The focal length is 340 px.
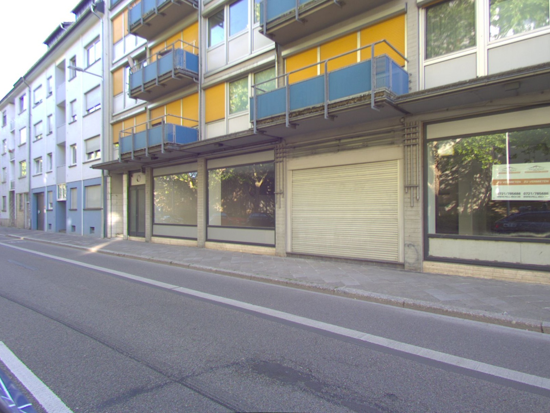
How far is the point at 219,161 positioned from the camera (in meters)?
12.6

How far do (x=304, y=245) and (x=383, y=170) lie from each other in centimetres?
312

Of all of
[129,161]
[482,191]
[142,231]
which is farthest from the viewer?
[142,231]

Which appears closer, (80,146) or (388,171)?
(388,171)

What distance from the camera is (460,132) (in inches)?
293

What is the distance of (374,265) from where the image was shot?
8.59 metres

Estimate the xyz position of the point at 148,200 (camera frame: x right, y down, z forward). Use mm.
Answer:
(-5843, -285, 15760)

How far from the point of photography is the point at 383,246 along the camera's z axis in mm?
8521

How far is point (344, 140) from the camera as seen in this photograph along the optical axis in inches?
362

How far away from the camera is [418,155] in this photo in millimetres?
7884

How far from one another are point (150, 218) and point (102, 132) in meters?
6.30

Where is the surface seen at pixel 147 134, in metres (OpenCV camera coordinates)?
(-4.91, -2.71, 13.12)

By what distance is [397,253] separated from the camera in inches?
326

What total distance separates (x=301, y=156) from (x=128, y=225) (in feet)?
36.0

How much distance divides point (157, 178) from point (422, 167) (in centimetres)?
1195

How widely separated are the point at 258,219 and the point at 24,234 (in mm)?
17344

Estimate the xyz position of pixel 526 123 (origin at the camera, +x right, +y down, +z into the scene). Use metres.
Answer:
(4.84, -1.56, 6.69)

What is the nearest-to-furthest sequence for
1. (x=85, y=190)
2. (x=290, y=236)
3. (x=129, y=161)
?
1. (x=290, y=236)
2. (x=129, y=161)
3. (x=85, y=190)

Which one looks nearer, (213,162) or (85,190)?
(213,162)

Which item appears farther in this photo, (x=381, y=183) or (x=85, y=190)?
(x=85, y=190)

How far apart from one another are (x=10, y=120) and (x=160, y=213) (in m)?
28.7

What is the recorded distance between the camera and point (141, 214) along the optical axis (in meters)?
16.4

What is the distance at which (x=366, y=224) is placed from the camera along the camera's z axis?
8830mm
